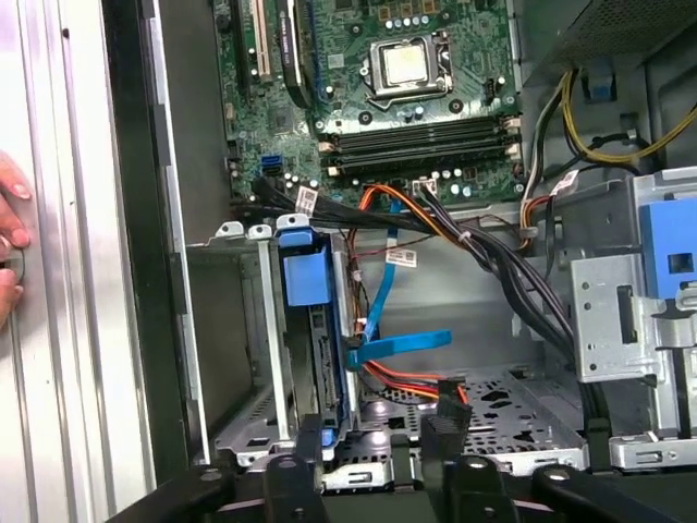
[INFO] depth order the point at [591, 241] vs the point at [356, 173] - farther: The point at [356, 173].
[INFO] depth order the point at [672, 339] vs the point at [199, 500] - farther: The point at [672, 339].
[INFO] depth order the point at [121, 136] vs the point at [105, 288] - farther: The point at [105, 288].
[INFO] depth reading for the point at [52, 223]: 0.407 metres.
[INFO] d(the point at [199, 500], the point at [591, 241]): 0.255 metres.
